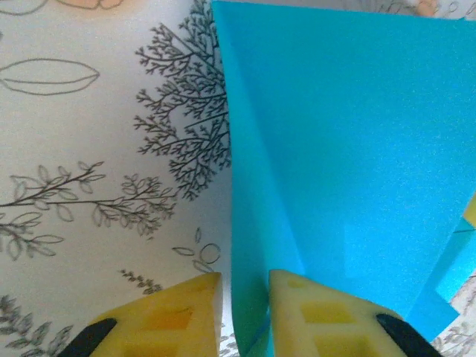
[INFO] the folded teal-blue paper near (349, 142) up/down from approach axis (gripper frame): Up by 3.8 centimetres
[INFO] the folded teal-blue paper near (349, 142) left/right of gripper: Right
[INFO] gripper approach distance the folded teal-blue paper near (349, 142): 3.1 centimetres
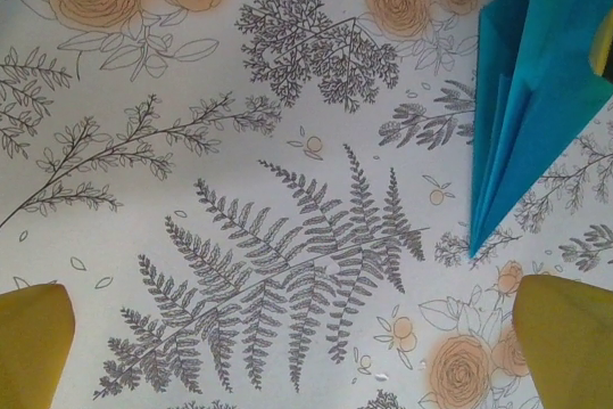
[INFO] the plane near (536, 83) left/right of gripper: Right
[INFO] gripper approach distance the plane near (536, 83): 16.0 centimetres
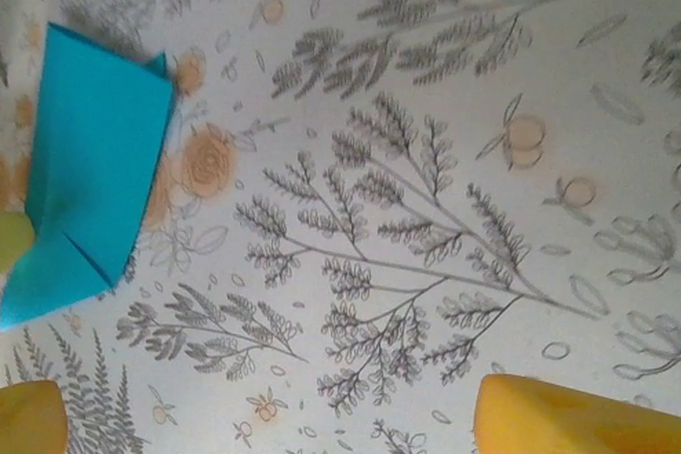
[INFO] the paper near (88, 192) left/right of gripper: Left
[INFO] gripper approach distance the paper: 16.8 centimetres
